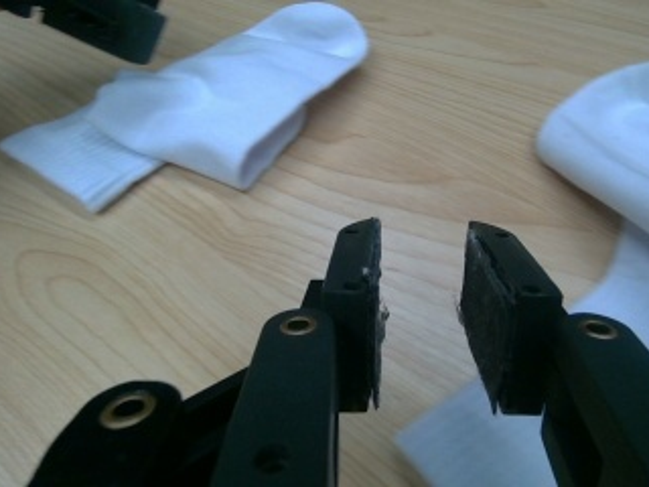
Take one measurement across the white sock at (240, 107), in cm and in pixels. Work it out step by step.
Real size ≈ 15.2 cm
Endpoints: (51, 182), (361, 60)
Size in the image = √((361 - 51)² + (182 - 60)²) = 333 px
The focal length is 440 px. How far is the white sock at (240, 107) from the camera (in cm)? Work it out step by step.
Distance from the camera = focal length · real size / size in the image = 440 · 15.2 / 333 = 20.1 cm
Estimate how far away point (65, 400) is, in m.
0.141
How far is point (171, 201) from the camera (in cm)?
18.9
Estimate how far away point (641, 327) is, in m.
0.141
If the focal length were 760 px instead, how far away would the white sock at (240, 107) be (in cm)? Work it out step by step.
Distance from the camera = focal length · real size / size in the image = 760 · 15.2 / 333 = 34.7 cm
